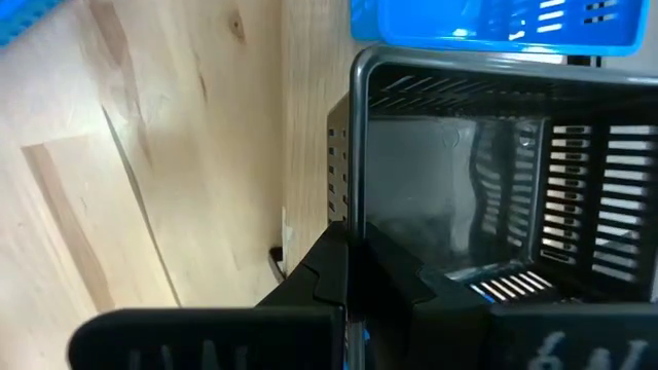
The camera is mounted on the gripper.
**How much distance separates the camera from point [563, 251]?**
The range from the camera to point [563, 251] is 18.8 centimeters.

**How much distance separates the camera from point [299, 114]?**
The range from the camera to point [299, 114] is 17.6 centimeters.

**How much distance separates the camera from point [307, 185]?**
The range from the camera to point [307, 185] is 18.4 centimeters.

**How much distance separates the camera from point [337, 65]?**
The range from the camera to point [337, 65] is 17.6 centimeters.

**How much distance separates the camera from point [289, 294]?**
The range from the camera to point [289, 294] is 6.3 centimeters.

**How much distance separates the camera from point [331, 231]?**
The range from the camera to point [331, 231] is 9.7 centimeters.

